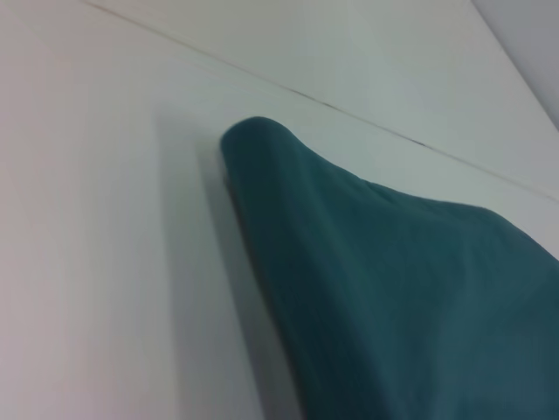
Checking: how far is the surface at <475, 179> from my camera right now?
Maybe 51.6 cm.
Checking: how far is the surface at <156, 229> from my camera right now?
Maybe 23.8 cm.
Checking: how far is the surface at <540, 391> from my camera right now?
Maybe 33.8 cm.
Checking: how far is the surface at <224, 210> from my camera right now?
Maybe 27.3 cm.
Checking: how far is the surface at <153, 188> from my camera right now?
Maybe 25.1 cm.
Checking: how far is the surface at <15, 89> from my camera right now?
Maybe 23.6 cm.
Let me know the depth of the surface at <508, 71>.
Roughly 89.9 cm from the viewpoint.
